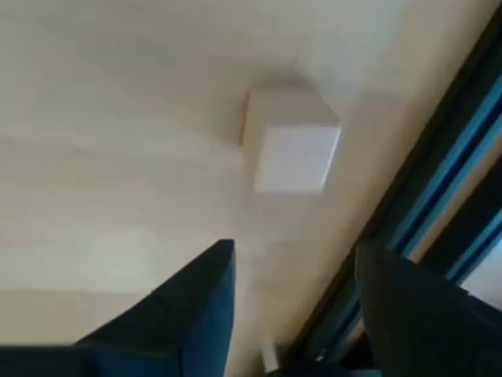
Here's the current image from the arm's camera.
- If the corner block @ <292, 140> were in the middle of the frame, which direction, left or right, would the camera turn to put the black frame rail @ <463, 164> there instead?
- right
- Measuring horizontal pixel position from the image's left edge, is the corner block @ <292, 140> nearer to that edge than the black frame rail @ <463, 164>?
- yes
